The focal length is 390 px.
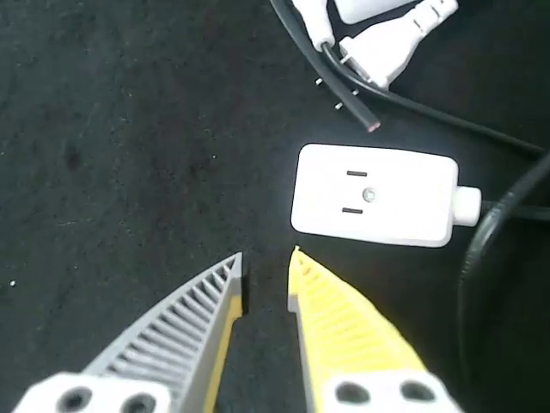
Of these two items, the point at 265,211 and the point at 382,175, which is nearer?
the point at 382,175

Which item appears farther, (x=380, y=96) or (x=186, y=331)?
(x=380, y=96)

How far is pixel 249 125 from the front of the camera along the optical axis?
0.16 m

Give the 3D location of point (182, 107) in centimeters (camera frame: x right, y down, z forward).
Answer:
(-4.0, -4.3, 16.8)

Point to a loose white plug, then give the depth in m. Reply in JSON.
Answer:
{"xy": [387, 52], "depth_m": 0.136}

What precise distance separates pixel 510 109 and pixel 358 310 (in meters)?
0.09

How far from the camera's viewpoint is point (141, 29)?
0.18m

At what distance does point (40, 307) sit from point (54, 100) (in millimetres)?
98

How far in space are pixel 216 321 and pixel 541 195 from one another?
0.11 m

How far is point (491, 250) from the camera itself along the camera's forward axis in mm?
128

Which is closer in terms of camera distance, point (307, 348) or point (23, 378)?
point (307, 348)

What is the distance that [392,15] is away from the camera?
0.483 ft

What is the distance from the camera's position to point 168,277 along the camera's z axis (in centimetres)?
15.9

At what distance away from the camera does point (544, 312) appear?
0.12 meters

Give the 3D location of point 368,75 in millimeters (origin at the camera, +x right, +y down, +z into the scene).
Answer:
(33, -47, 137)

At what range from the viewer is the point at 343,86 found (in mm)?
143

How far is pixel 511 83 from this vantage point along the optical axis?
0.13 meters

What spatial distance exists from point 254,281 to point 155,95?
0.09m
